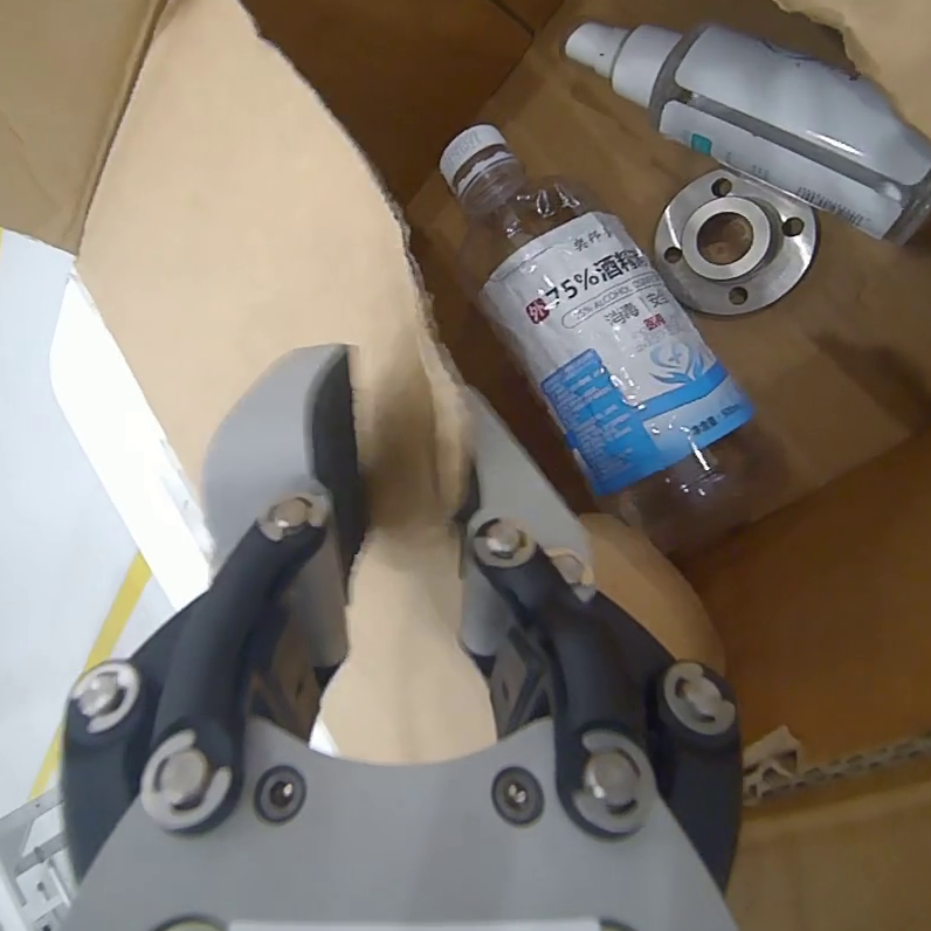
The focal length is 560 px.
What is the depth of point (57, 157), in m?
0.186
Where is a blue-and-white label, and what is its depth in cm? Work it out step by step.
Position in the image: (635, 388)
Edge pixels: (542, 389), (679, 307)
Size in the image = √((679 - 542)² + (389 - 307)²) = 160 px
Actual size ≈ 5.6 cm
Depth = focal length · actual size / size in the image = 560 · 5.6 / 160 = 19.6 cm
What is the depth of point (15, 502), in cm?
242.7
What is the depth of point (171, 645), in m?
0.079
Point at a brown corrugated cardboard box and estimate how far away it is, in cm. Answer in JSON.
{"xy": [89, 15], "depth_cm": 15.6}
